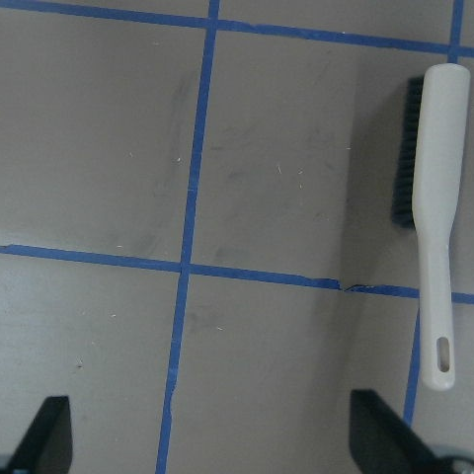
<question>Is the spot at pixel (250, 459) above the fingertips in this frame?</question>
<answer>No.</answer>
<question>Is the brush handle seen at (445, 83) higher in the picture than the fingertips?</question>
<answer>Yes.</answer>
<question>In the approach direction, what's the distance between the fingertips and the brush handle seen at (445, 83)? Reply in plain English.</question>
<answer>25.3 cm more.</answer>
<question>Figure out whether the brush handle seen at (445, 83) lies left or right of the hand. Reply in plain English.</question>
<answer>Hmm, right.</answer>
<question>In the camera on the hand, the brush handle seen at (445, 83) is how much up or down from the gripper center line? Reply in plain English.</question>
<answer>Should be 16.6 cm up.</answer>
